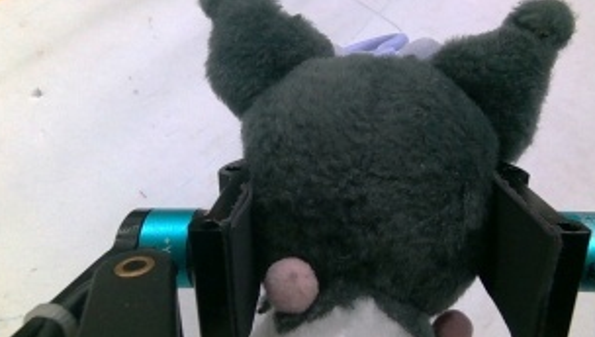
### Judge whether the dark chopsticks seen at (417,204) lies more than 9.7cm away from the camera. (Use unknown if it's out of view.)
unknown

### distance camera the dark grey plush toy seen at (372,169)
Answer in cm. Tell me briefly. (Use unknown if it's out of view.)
The camera is separated from the dark grey plush toy seen at (372,169) by 7.2cm.

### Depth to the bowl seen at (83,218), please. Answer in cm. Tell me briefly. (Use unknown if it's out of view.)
unknown

